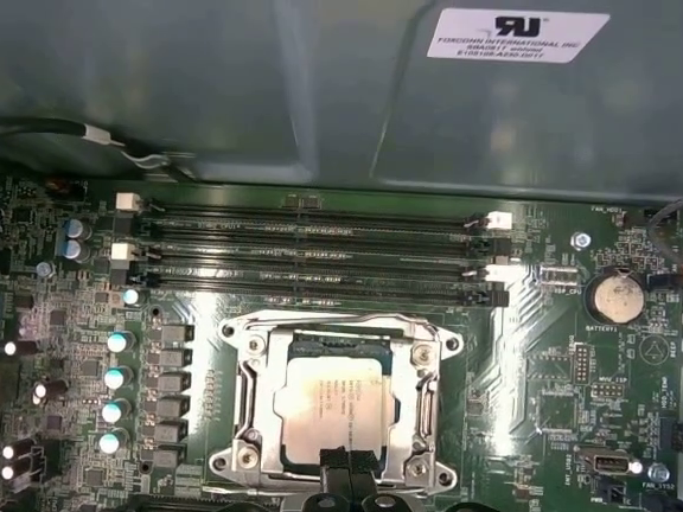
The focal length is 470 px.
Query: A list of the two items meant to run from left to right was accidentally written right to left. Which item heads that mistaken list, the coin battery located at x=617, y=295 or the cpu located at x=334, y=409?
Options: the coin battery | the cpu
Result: the coin battery
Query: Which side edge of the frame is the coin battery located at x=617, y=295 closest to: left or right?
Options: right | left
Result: right
